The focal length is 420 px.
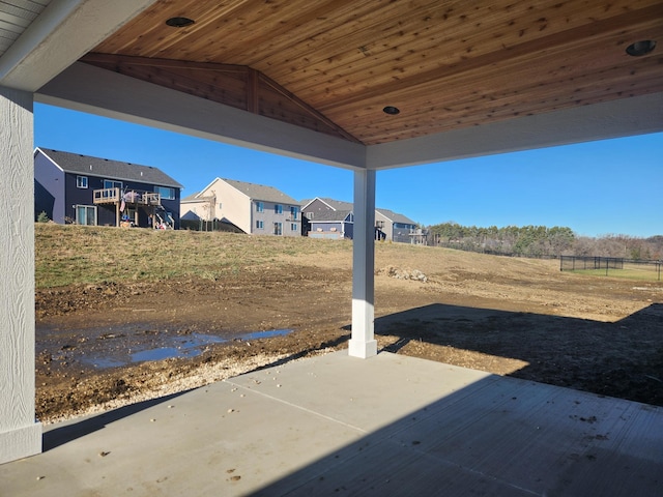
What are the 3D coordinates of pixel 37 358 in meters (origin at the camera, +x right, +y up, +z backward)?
(-4.27, -1.61, -6.16)

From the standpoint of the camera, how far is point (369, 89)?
4152 millimetres

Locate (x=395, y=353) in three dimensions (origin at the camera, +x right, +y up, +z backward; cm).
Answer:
(93, -154, -619)

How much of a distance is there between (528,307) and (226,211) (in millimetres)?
29596

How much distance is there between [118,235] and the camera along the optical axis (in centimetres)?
1828

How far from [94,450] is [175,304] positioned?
28.8 ft

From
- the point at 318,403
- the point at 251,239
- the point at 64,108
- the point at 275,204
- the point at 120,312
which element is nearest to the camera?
the point at 64,108

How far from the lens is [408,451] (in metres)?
3.14

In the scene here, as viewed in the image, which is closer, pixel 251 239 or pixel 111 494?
pixel 111 494

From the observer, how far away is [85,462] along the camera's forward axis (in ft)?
9.46

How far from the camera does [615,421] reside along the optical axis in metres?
3.78

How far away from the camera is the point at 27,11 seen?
2.07 metres

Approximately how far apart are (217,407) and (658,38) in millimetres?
4535

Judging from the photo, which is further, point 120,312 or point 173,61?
point 120,312

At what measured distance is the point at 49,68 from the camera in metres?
2.49

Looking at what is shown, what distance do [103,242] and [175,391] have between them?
14.4 metres

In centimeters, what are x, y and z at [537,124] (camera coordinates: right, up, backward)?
(203, 122, -419)

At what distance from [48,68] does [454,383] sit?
15.1 ft

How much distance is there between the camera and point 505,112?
4.20m

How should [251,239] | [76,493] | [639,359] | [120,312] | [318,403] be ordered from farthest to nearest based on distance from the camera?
[251,239] > [120,312] > [639,359] > [318,403] > [76,493]

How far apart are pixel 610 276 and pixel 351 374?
2491cm

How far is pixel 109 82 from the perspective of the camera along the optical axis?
10.5 feet

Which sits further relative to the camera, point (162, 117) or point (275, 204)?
point (275, 204)
